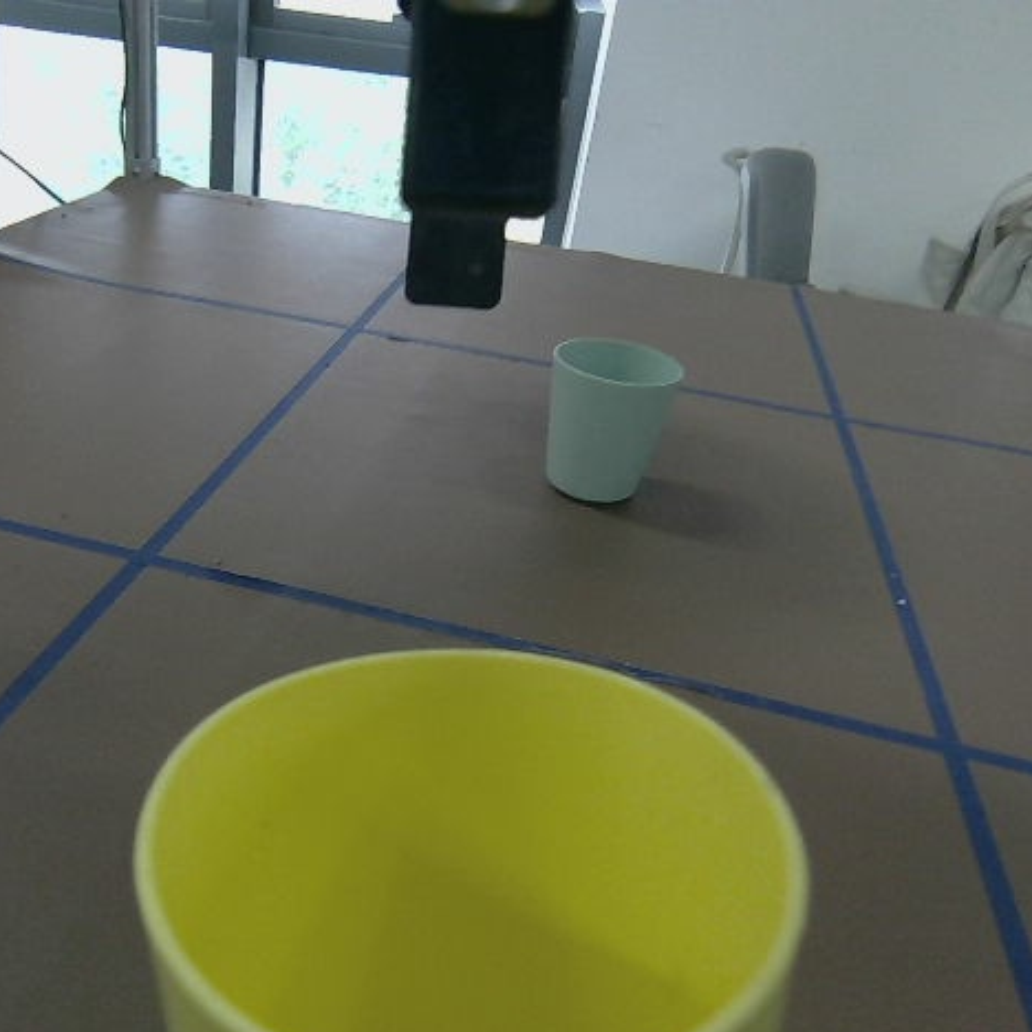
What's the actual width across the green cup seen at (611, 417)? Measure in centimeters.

About 6.7 centimeters

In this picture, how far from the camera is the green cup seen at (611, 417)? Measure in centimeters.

About 60.6 centimeters

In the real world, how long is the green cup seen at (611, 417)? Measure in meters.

About 0.106 meters

